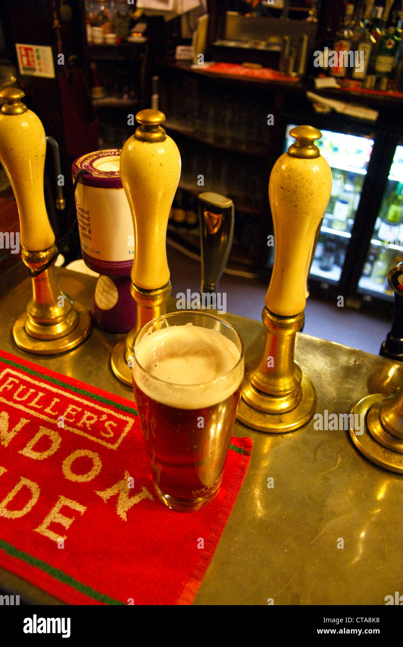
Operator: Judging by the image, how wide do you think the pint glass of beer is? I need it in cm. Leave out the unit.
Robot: 8.5
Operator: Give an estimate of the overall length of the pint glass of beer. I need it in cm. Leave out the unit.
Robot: 16.7
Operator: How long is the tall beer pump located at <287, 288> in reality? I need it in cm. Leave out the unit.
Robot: 27.9
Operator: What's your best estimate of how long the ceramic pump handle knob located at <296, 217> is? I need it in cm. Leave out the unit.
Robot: 16.5
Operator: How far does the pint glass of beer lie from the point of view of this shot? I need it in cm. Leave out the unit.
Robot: 53.1
